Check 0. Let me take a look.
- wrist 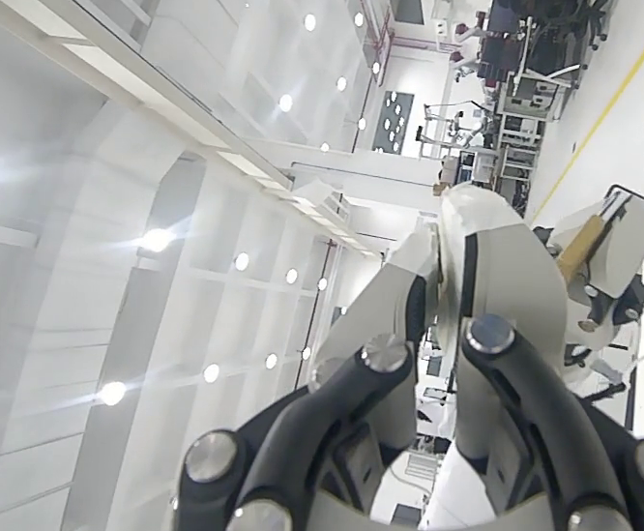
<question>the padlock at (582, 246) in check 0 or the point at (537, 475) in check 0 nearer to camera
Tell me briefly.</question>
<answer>Looks like the point at (537, 475) in check 0.</answer>
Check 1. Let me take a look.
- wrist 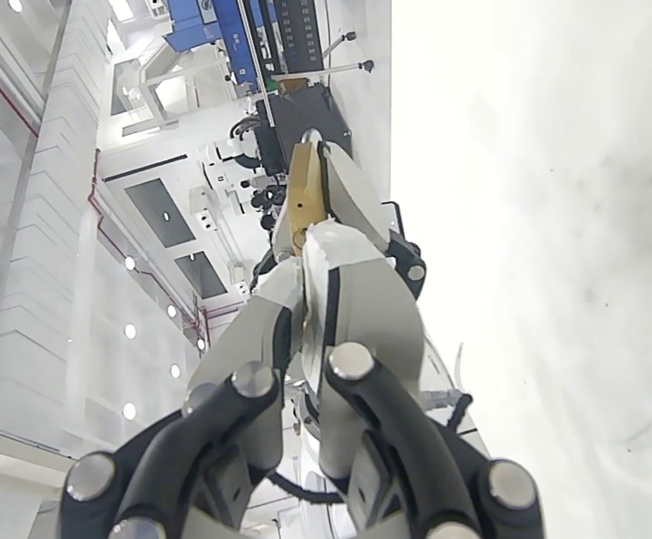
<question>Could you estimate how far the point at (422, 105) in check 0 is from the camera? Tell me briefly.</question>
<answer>Roughly 6.01 meters from the viewpoint.</answer>
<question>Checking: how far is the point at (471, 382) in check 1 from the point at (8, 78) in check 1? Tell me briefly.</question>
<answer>Approximately 5.05 meters.</answer>
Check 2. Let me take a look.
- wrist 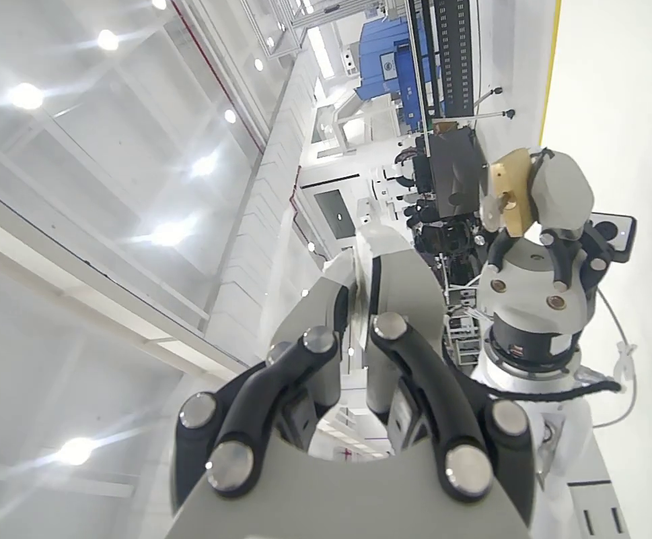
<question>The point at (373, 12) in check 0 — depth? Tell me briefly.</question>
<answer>The depth is 5.86 meters.</answer>
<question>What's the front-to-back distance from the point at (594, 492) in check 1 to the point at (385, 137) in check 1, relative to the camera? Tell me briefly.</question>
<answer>Approximately 2.60 meters.</answer>
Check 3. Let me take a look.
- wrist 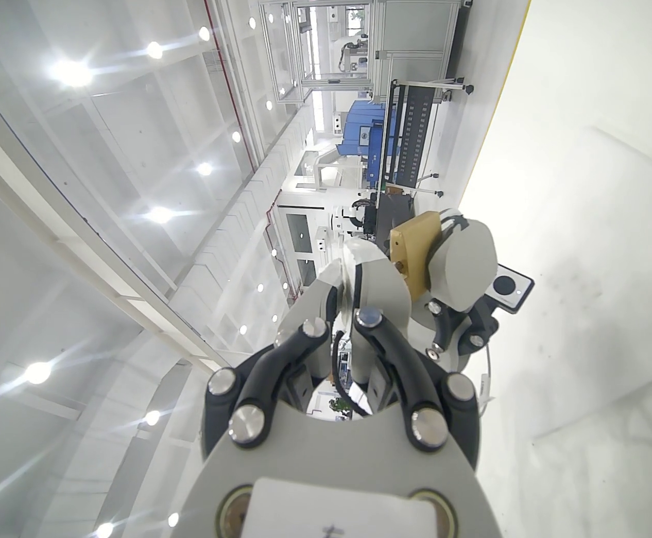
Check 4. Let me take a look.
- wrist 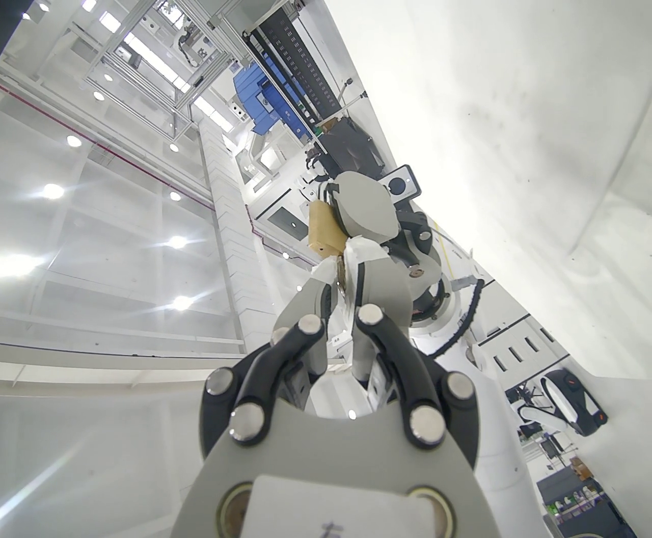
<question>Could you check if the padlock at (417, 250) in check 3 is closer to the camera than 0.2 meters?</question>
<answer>Yes.</answer>
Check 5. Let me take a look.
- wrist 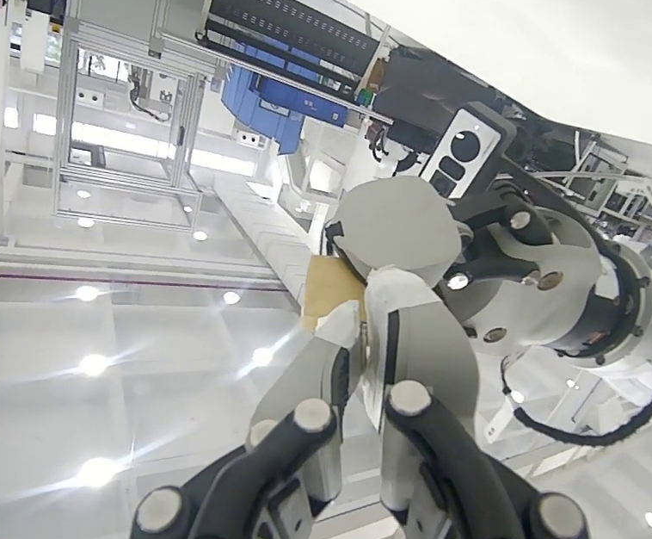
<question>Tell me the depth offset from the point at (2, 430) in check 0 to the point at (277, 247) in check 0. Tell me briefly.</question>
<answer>It's 2.56 meters deeper.</answer>
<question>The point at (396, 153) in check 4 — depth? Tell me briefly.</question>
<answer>It's roughly 0.58 meters from the lens.</answer>
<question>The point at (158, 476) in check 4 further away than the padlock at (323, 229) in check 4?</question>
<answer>Yes.</answer>
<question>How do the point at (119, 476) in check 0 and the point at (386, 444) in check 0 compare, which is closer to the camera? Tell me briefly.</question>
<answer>Should be the point at (386, 444) in check 0.</answer>
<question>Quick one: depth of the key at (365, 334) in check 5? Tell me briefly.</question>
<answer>Looks like 0.12 meters.</answer>
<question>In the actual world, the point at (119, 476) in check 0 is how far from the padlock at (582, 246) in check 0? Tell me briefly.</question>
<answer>About 4.76 meters, straight-line.</answer>
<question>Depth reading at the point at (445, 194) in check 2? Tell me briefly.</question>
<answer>Somewhere near 4.16 meters.</answer>
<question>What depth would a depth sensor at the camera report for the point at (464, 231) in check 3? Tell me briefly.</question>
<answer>Roughly 0.13 meters from the viewpoint.</answer>
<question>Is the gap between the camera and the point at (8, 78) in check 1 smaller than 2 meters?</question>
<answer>No.</answer>
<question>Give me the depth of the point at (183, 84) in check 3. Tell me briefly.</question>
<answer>Maybe 3.16 meters.</answer>
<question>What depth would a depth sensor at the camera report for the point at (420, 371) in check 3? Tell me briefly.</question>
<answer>Roughly 0.07 meters from the viewpoint.</answer>
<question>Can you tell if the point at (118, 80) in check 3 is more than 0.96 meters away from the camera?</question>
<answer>Yes.</answer>
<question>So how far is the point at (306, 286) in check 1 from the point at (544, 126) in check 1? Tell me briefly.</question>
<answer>Straight line: 0.25 meters.</answer>
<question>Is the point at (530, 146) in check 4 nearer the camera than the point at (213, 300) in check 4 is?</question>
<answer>Yes.</answer>
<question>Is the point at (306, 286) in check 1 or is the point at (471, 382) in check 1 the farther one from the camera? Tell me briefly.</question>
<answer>The point at (471, 382) in check 1, by depth.</answer>
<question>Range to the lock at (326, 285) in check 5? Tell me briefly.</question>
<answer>Somewhere near 0.16 meters.</answer>
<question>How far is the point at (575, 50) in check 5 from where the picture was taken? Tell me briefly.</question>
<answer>That's 0.34 meters.</answer>
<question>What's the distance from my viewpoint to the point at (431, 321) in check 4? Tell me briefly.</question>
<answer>About 0.24 meters.</answer>
